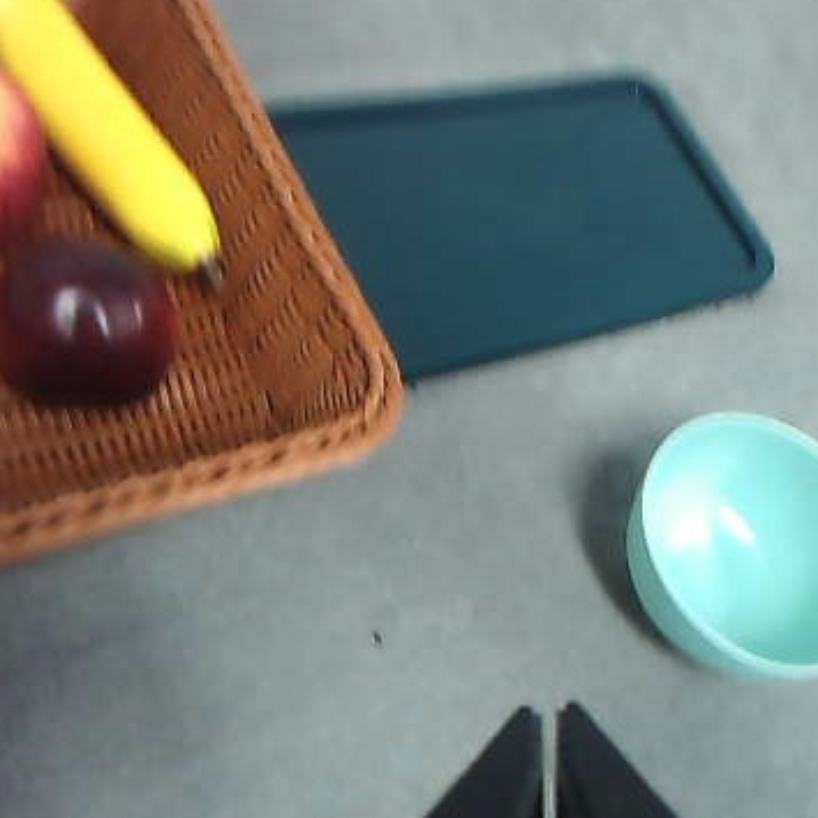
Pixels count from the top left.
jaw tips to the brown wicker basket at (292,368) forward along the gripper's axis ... 30.9 cm.
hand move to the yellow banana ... Left by 19.3 cm, up by 7.2 cm and forward by 34.4 cm.
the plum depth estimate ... 35.5 cm.
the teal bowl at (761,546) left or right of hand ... Right.
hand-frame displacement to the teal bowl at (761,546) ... Right by 9.9 cm, down by 13.2 cm and forward by 35.3 cm.
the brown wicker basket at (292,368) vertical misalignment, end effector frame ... Down by 3.4 cm.
